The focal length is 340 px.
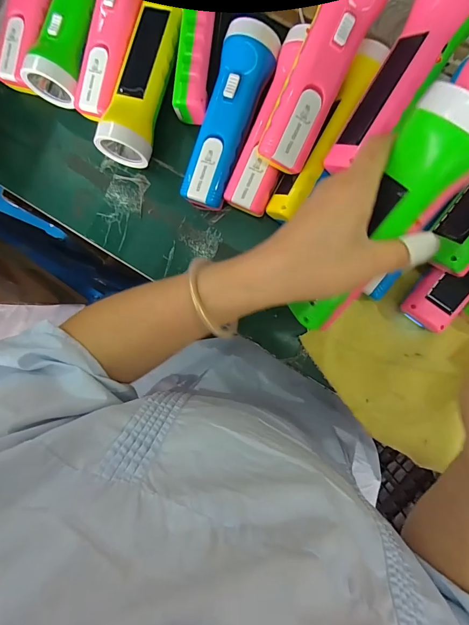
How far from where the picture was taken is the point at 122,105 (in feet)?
1.060

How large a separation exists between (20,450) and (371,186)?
0.777ft

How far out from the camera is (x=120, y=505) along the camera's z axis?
0.550ft

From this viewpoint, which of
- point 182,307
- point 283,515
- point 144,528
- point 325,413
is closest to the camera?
point 144,528

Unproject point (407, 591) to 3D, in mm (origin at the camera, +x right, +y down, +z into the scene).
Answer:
(106, 171, 208)

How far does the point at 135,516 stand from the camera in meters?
0.166

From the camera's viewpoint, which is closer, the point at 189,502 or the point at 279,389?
the point at 189,502

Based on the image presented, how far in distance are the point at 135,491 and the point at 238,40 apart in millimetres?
372

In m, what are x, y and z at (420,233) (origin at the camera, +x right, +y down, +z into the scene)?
(0.115, -0.049, 0.210)

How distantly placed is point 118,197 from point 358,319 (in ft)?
0.929

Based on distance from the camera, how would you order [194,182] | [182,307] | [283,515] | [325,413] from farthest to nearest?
[325,413] > [194,182] > [182,307] > [283,515]

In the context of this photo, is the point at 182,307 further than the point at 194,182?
No

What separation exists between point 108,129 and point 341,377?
330mm

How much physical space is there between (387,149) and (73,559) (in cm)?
26.7

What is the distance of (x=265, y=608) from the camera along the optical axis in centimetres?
13.6

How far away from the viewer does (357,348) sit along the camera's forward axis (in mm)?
337

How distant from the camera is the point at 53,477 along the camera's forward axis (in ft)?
0.553

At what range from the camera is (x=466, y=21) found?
0.833 ft

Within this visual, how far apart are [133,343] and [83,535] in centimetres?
12.8

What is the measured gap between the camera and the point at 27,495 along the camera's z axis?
0.508ft

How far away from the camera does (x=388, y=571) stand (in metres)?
0.215

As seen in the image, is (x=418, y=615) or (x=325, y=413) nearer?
(x=418, y=615)

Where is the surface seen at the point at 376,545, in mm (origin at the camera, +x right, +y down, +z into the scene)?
(95, 155, 227)
